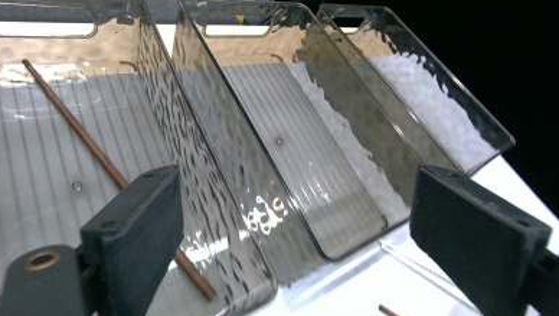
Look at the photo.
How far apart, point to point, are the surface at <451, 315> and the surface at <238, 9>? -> 0.373m
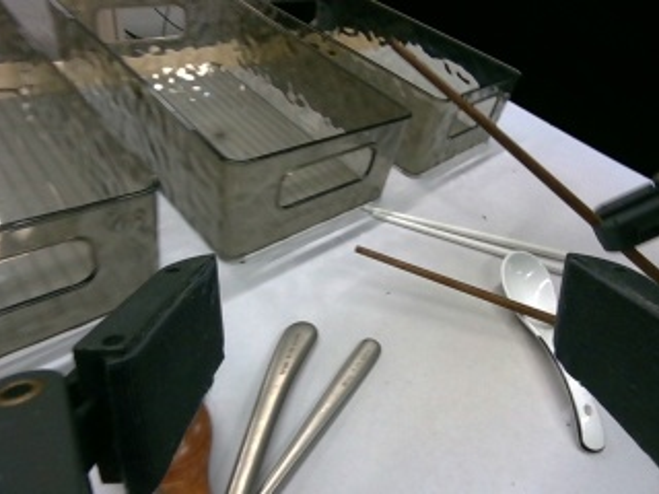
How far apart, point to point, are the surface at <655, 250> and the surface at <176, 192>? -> 0.415m
